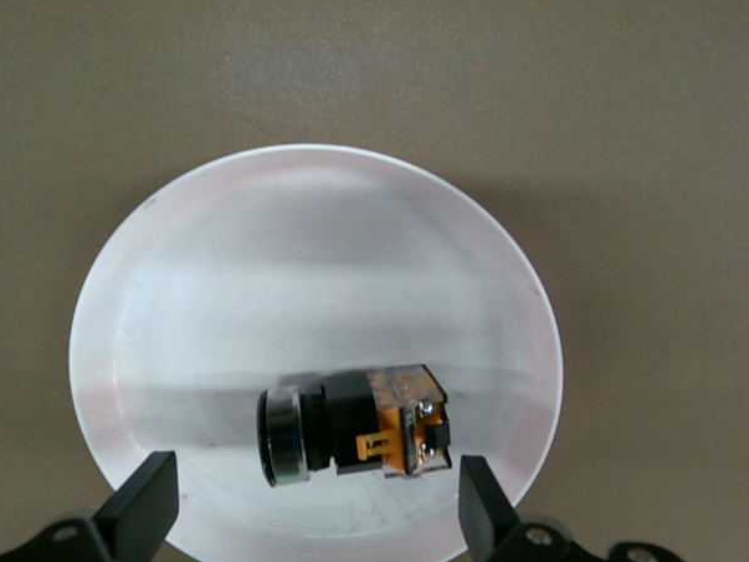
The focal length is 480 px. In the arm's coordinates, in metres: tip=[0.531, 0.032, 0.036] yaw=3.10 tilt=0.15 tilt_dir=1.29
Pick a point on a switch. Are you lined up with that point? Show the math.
Switch: pixel (352, 437)
Where the gripper would land: (324, 457)
Error right in the picture ≈ 0.010 m
Error up in the picture ≈ 0.008 m
Picture right, in the arm's axes = (cos(yaw), sin(yaw)) = (cos(3.10), sin(3.10)) = (-0.999, 0.042)
Picture up, in the arm's axes = (-sin(yaw), cos(yaw)) = (-0.042, -0.999)
Move = error right × picture right + error up × picture up = 0.010 × (-0.999, 0.042) + 0.008 × (-0.042, -0.999) = (-0.010, -0.008) m
Goal = tip + move = (0.531, 0.032) + (-0.010, -0.008) = (0.521, 0.024) m
Distance to move = √((-0.010)² + (-0.008)²) = 0.013 m
Lined up (within 0.02 m)? 0.013 < 0.02, so yes
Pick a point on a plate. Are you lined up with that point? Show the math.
Plate: pixel (313, 265)
Where the gripper would land: (324, 457)
Error right in the picture ≈ -0.006 m
Error up in the picture ≈ 0.063 m
Picture right, in the arm's axes = (cos(yaw), sin(yaw)) = (cos(3.10), sin(3.10)) = (-0.999, 0.042)
Picture up, in the arm's axes = (-sin(yaw), cos(yaw)) = (-0.042, -0.999)
Move = error right × picture right + error up × picture up = -0.006 × (-0.999, 0.042) + 0.063 × (-0.042, -0.999) = (0.003, -0.063) m
Goal = tip + move = (0.531, 0.032) + (0.003, -0.063) = (0.534, -0.031) m
Distance to move = √(0.003² + (-0.063)²) = 0.063 m
Lined up (within 0.02 m)? 0.063 ≥ 0.02, so no
